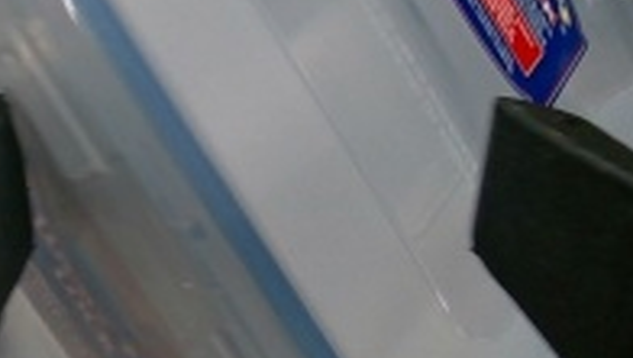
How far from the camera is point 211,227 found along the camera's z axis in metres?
0.087

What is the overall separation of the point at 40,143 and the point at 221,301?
0.034m

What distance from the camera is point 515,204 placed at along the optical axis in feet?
0.341

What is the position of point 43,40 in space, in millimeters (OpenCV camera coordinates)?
(-34, -17, 84)

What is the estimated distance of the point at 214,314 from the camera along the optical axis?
0.092 m

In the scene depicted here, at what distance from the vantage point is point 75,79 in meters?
0.084

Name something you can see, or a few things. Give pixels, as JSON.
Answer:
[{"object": "container", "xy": [298, 98]}]

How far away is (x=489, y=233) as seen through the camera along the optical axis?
0.363 feet

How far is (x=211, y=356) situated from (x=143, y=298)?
0.041ft

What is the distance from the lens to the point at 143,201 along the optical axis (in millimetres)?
87

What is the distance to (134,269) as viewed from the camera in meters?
0.096

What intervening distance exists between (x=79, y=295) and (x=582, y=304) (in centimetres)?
7.4

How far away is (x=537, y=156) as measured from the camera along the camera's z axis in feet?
0.325

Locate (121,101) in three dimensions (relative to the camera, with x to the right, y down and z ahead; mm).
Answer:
(-24, -9, 83)
